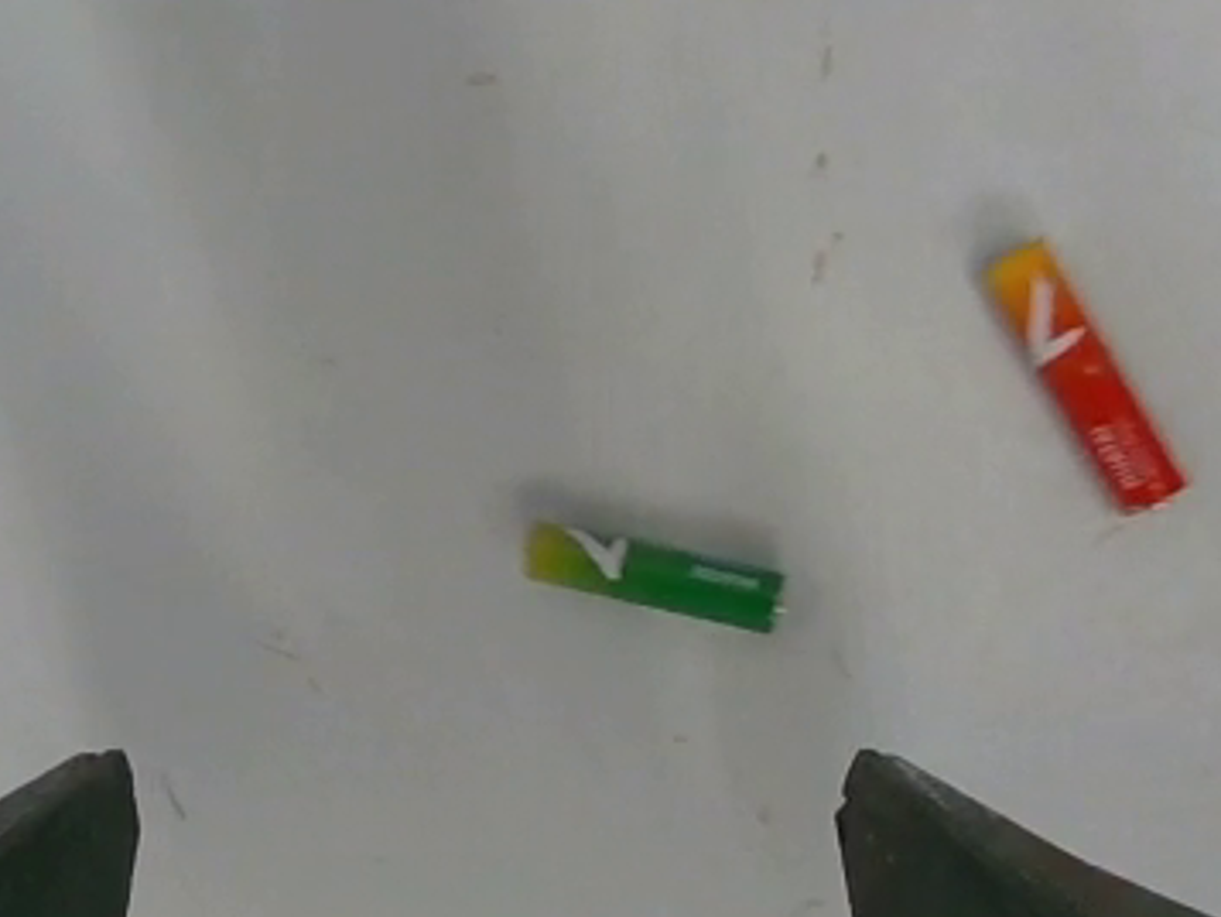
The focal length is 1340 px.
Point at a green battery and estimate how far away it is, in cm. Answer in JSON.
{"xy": [654, 576], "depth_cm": 22.0}
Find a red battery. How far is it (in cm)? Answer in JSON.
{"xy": [1082, 378], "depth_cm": 19.5}
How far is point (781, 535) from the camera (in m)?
0.220
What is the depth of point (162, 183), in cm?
24.8
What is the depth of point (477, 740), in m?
0.242
